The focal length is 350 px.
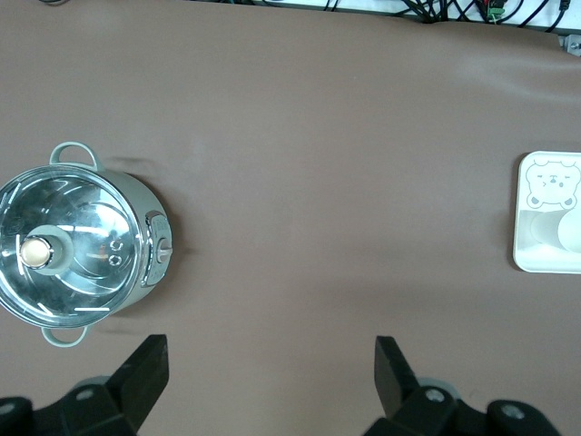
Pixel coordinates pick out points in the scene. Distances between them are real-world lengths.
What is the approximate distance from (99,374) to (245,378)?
0.896 feet

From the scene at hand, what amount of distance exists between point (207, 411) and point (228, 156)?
476 mm

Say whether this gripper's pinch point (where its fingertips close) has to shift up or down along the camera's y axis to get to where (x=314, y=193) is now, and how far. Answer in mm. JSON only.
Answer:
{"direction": "up", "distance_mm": 115}

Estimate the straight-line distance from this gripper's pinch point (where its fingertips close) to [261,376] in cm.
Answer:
54.2

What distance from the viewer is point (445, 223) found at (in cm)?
64.6

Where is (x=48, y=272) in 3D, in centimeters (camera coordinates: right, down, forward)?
(-33.3, 6.9, 47.4)

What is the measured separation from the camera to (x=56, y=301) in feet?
1.80

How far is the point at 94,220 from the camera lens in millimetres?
586

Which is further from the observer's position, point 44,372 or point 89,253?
point 44,372

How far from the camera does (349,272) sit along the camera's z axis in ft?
2.13

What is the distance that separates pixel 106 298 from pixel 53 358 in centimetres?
20.8

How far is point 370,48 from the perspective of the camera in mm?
632

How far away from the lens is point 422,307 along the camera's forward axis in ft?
2.14

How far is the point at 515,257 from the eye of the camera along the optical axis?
641 mm

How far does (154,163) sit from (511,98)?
2.172ft

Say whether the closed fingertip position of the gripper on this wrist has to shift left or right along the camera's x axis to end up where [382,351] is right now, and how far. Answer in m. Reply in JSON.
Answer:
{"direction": "right", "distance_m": 0.045}

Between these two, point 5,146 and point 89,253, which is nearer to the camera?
point 89,253

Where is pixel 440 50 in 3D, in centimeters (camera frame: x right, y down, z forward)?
(26.7, -31.1, 63.3)

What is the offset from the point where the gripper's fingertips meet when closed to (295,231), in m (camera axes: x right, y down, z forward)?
(0.014, -0.045, 0.480)

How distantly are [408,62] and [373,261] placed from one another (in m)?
0.37

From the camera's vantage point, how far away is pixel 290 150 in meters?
0.64

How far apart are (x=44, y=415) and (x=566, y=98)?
0.83m

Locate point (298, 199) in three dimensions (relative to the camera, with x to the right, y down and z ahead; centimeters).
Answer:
(0.9, -4.1, 64.2)

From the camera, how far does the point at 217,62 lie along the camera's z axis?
0.63 m
